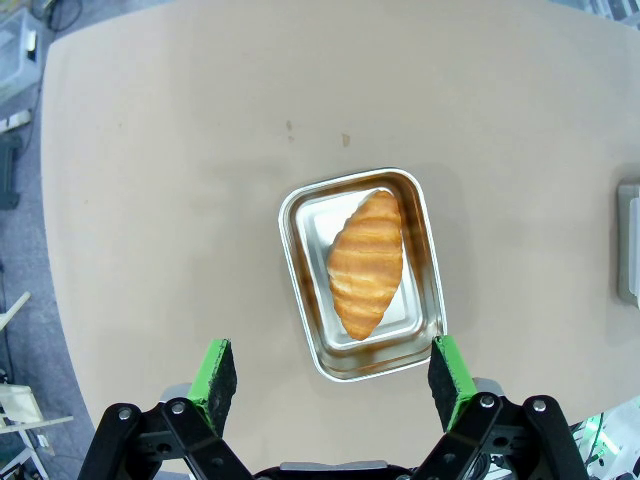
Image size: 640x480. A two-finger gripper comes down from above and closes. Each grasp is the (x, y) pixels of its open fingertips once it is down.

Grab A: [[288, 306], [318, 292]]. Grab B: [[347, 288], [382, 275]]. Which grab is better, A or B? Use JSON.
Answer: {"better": "A", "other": "too_narrow"}

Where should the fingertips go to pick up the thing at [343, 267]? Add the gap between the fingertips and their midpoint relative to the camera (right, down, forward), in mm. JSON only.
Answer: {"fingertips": [[320, 293], [408, 271]], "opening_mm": 89, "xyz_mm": [45, 36, 351]}

